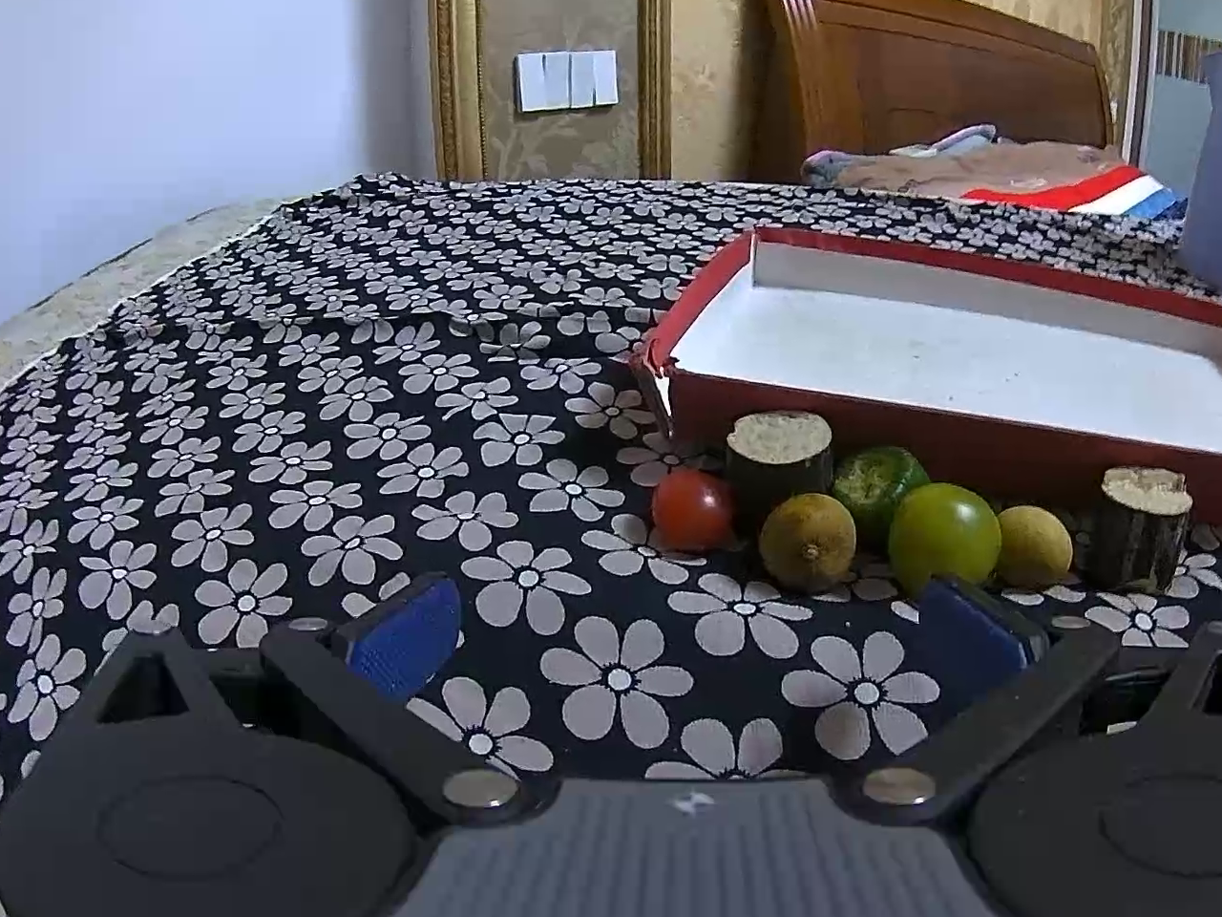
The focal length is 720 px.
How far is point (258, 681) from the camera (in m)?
0.076
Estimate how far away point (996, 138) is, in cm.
171.5
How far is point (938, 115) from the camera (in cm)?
153.7
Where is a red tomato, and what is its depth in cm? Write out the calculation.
Pixel: (691, 509)
Edges: (690, 554), (694, 468)
Span in the image = √((694 − 690)² + (554 − 468)²) = 86 px
True span ≈ 2.7 cm
Distance = focal length × true span / span in the image = 720 × 2.7 / 86 = 22.6 cm
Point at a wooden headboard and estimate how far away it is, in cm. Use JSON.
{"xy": [928, 68], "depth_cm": 148.3}
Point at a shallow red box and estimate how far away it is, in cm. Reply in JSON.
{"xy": [1033, 445], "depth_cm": 22.2}
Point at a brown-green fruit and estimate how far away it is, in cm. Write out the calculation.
Pixel: (806, 541)
Edges: (807, 494), (807, 593)
Span in the image = 593 − 494 = 99 px
True span ≈ 2.9 cm
Distance = focal length × true span / span in the image = 720 × 2.9 / 99 = 21.1 cm
